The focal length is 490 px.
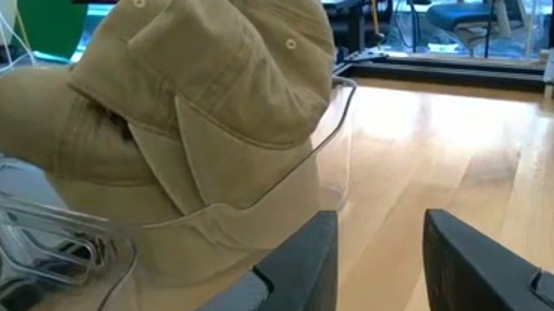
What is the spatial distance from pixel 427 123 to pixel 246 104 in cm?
34.3

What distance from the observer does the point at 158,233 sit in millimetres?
365

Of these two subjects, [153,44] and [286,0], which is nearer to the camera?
[153,44]

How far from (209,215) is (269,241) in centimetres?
6.2

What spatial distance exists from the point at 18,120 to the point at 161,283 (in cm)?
14.6

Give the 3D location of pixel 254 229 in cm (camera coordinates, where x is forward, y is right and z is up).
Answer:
(37.3, -1.6, -5.5)

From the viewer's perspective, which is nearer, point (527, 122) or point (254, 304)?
point (254, 304)

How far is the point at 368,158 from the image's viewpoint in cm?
52.4

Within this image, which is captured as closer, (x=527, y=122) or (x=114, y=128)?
(x=114, y=128)

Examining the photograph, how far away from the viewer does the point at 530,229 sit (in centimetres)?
37.7

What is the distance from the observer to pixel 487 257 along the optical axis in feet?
0.250

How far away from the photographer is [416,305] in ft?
1.037

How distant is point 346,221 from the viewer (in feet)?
1.369

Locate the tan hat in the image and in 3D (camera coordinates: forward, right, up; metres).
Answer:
(192,69), at (0.307, -0.051, 0.053)

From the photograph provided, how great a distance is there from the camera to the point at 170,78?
31.2cm

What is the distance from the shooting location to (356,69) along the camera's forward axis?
2.599ft

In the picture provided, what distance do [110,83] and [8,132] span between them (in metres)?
0.076

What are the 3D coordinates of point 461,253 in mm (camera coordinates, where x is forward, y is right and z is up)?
(79, 31, -16)
